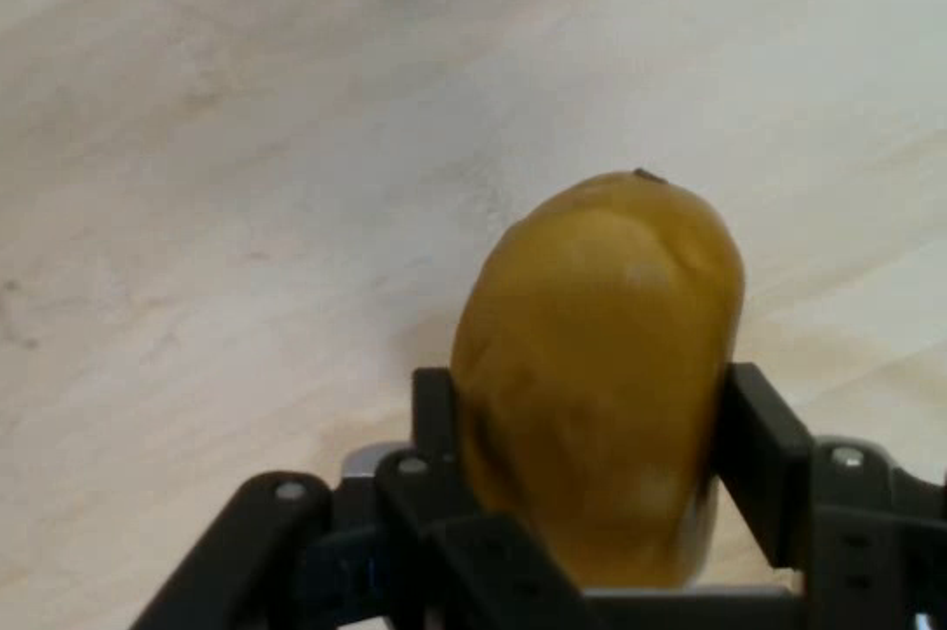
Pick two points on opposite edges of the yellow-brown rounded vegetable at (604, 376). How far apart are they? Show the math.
Real size ~ 4.2 cm
Edges: (454, 357), (718, 392)
Size in pixels = sqrt((718 - 454)**2 + (392 - 357)**2) = 266 px
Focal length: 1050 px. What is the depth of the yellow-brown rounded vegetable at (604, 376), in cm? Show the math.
Depth = focal length * real size / size in pixels = 1050 * 4.2 / 266 = 16.6 cm
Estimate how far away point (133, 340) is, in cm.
31.0
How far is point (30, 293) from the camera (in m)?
0.316
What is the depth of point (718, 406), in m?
0.170
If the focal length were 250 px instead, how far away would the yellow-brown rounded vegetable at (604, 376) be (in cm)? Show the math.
Depth = focal length * real size / size in pixels = 250 * 4.2 / 266 = 3.9 cm
